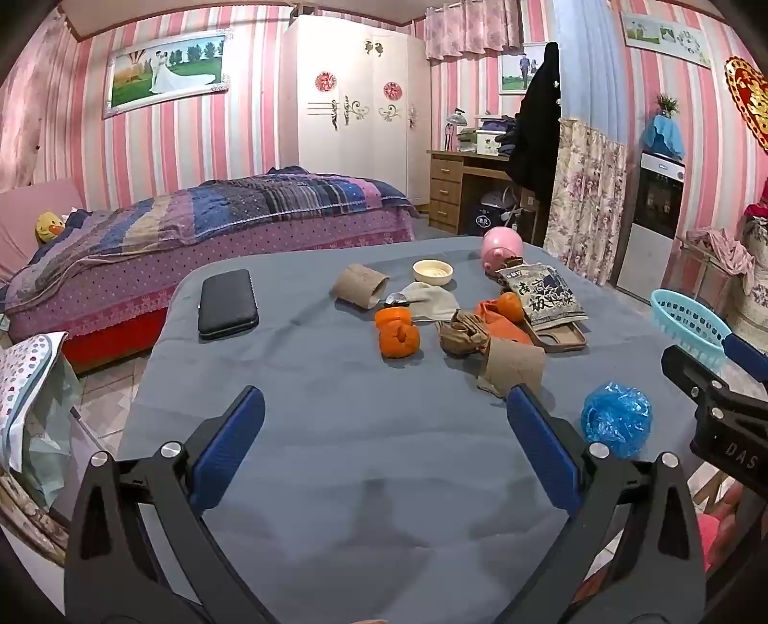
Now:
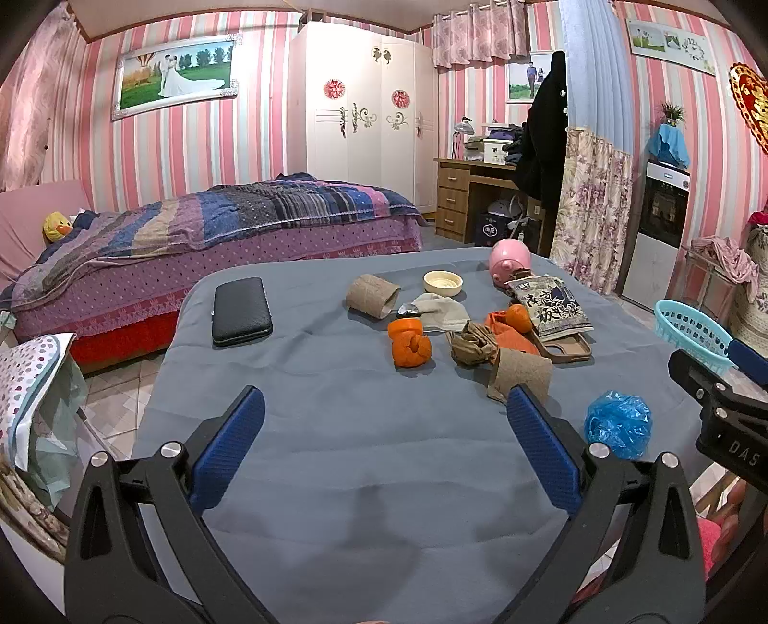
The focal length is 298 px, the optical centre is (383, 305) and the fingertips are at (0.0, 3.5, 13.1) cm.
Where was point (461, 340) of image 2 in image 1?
[450, 329]
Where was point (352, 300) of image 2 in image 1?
[339, 290]
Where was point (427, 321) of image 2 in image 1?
[416, 311]
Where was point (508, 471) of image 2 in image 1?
[504, 467]
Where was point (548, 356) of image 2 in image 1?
[541, 345]
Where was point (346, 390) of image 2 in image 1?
[336, 383]
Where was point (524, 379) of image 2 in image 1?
[516, 370]
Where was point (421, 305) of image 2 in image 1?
[410, 294]
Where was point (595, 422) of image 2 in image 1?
[594, 414]
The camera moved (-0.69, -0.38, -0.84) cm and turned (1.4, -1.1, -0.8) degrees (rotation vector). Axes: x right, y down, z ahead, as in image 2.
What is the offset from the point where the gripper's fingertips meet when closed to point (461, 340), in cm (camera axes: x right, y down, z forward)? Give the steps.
Match in image 1: (450, 329)
Lens distortion: small
Without the rotation = (450, 329) rotated by (-1.4, 1.1, 0.8) degrees = (456, 337)
Disparity in x = 456 - 461 = -5 px, too small to triangulate
Depth by eye ≈ 29.5 cm
Right of the camera ≈ 7.9 cm
Down from the camera ≈ 3.5 cm
From the fingertips = (right, down, depth) - fingertips = (7.9, 3.5, 29.5) - (0.0, 3.5, 13.1) = (7.9, 0.0, 16.4) cm
Would the fingertips close on that exact spot? no
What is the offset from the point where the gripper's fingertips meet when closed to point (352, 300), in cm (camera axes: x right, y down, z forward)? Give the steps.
Match in image 1: (339, 290)
Lens distortion: small
Without the rotation = (339, 290) rotated by (-1.4, 1.1, 0.8) degrees = (345, 297)
Disparity in x = 345 - 352 = -7 px, too small to triangulate
Depth by eye ≈ 38.9 cm
Right of the camera ≈ -4.2 cm
Down from the camera ≈ -0.7 cm
From the fingertips = (right, down, depth) - fingertips = (-4.2, -0.7, 38.9) - (0.0, 3.5, 13.1) = (-4.2, -4.2, 25.8) cm
Would the fingertips close on that exact spot? no
